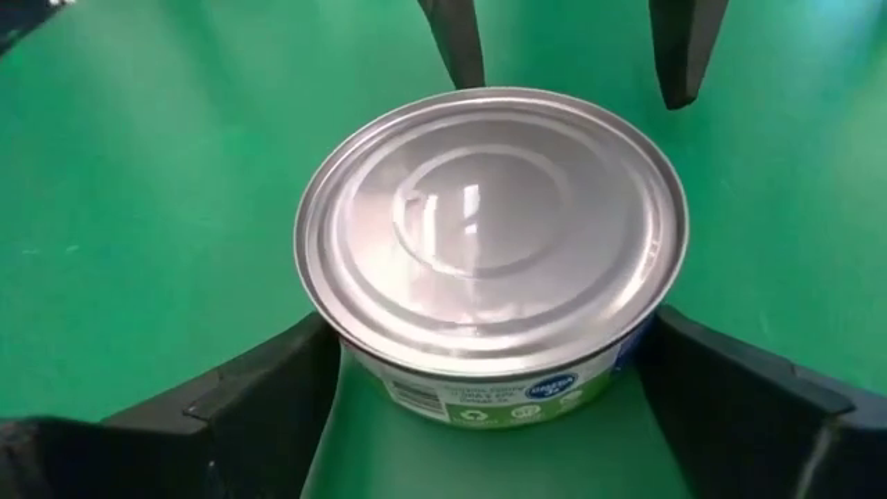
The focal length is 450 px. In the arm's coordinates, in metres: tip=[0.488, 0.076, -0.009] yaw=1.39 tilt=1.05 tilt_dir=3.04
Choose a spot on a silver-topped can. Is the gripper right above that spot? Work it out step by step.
Silver-topped can: pixel (491, 219)
Going straight down, the gripper lands at: (495, 329)
Error right in the picture ≈ 0.001 m
Error up in the picture ≈ 0.006 m
Picture right, in the arm's axes = (cos(yaw), sin(yaw)) = (cos(1.39), sin(1.39)) = (0.180, 0.984)
Picture up, in the arm's axes = (-sin(yaw), cos(yaw)) = (-0.984, 0.180)
Move = error right × picture right + error up × picture up = 0.001 × (0.180, 0.984) + 0.006 × (-0.984, 0.180) = (-0.006, 0.002) m
Goal = tip + move = (0.488, 0.076) + (-0.006, 0.002) = (0.482, 0.078) m
Length of the move = √((-0.006)² + 0.002²) = 0.006 m
Lined up (within 0.02 m)? 0.006 < 0.02, so yes
